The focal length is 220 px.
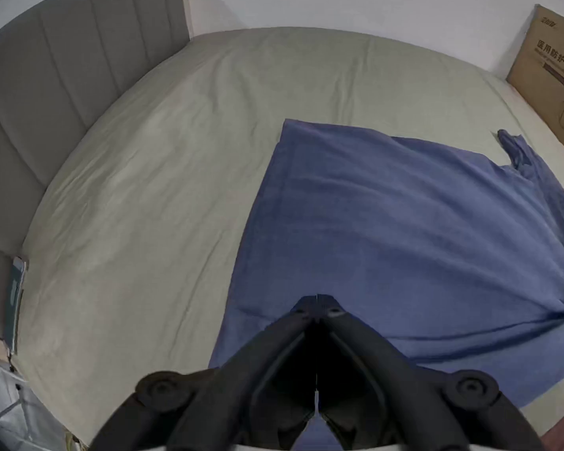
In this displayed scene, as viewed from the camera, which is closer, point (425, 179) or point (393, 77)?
point (425, 179)

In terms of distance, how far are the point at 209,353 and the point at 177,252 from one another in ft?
0.336

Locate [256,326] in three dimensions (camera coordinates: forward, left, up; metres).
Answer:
(0.178, 0.023, -0.085)

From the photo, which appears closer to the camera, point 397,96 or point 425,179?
point 425,179

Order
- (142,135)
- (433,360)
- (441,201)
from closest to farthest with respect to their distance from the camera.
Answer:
(433,360) < (441,201) < (142,135)

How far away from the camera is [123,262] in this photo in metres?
0.213

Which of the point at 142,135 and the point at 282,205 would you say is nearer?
the point at 282,205

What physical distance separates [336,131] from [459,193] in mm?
193

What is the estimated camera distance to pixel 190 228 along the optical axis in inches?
9.03

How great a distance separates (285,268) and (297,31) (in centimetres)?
81.8

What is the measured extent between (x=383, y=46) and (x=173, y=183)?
2.456ft

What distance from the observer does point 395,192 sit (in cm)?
23.6

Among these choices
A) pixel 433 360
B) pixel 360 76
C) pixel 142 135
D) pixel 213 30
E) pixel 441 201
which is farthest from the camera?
pixel 213 30

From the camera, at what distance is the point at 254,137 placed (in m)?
0.292

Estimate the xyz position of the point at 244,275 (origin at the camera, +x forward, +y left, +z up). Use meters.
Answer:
(0.201, 0.035, -0.045)

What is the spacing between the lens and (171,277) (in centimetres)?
20.4

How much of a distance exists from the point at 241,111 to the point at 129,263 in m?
0.269

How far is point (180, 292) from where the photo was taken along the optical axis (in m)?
0.197

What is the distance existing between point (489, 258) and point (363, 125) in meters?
0.255

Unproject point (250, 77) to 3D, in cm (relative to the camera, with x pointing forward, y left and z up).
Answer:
(39.0, 7.3, 29.5)

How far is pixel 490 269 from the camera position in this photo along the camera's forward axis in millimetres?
179

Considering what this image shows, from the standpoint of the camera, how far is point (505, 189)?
0.744 feet

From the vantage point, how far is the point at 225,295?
0.194m
